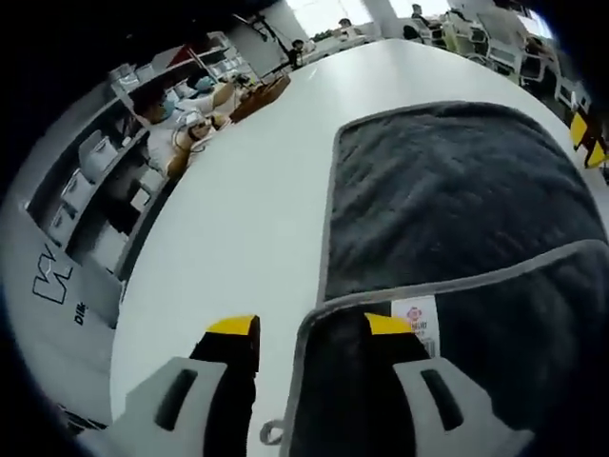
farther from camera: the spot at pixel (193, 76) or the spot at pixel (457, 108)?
The spot at pixel (193, 76)

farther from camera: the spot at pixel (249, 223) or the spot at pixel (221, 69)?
The spot at pixel (221, 69)

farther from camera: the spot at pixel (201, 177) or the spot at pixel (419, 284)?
The spot at pixel (201, 177)

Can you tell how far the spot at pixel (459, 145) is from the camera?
16.4 cm

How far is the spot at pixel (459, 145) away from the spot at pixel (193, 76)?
204.5 cm

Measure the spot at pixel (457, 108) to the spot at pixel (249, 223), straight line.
33.9 cm

